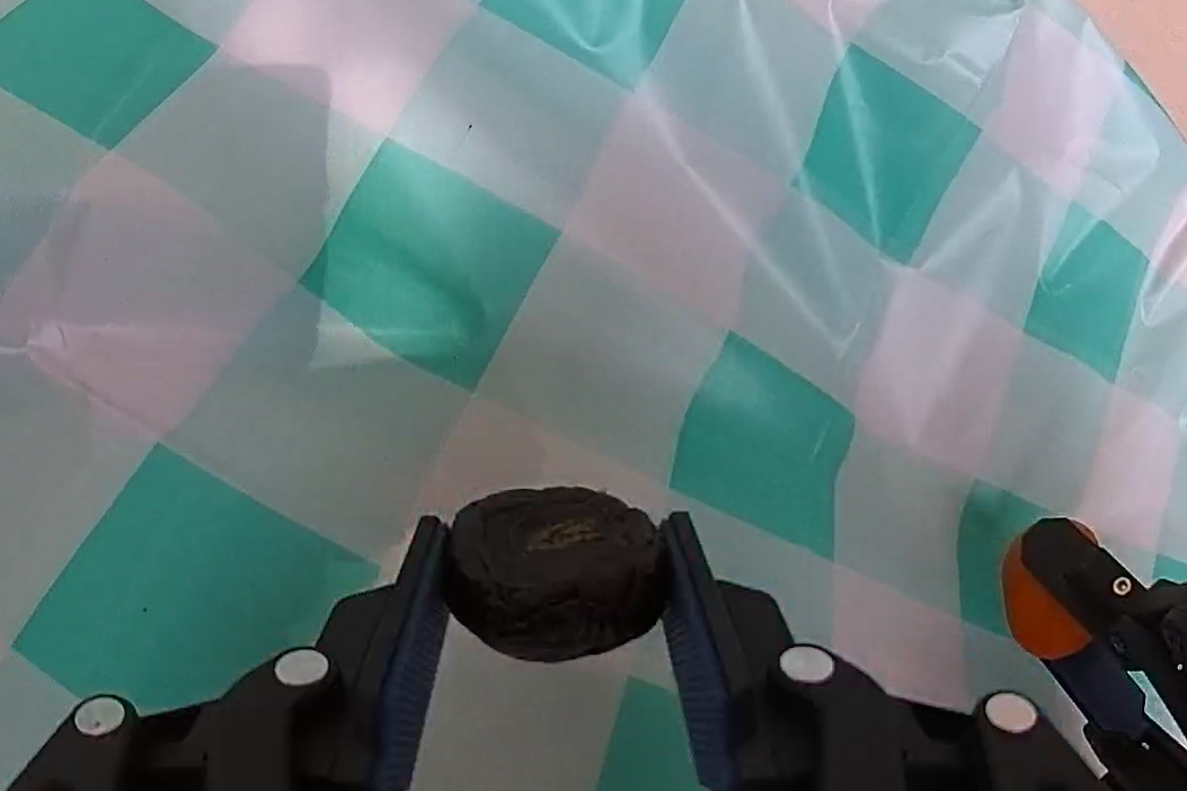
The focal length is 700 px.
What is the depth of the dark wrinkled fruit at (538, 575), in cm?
10.2
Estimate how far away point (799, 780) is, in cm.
5.8
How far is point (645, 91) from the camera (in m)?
0.204
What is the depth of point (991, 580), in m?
0.205
